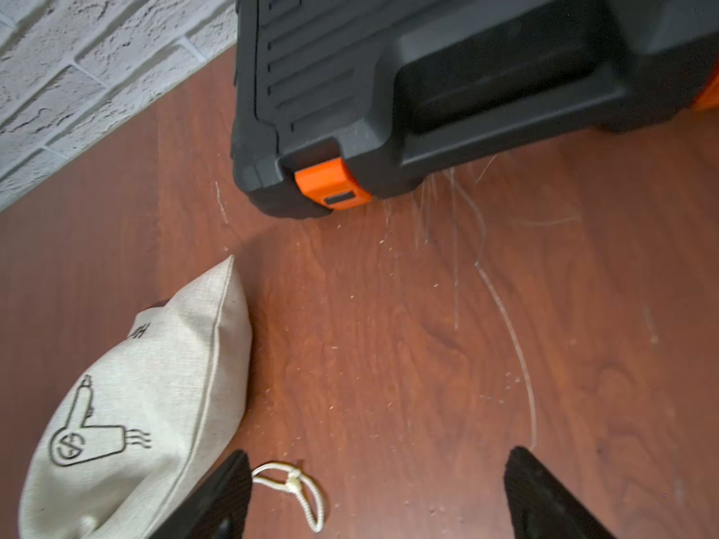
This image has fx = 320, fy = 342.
Along the approach axis only, how far from the fingertips to the shut black tool case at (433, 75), in m? A rough figure will do.
Answer:
approximately 0.16 m
left shift needed to align gripper with the bag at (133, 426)? Write 1 for yes and 0 for no.
Answer:
1
For the fingers to point straight at the shut black tool case, how much horizontal and vertical travel is needed, in m? A rough figure will do.
Answer:
0.03 m to the right / 0.11 m up
How far does the arm still need to advance before the fingertips are even with the bag, in m? A rough figure will do.
Answer:
approximately 0.11 m
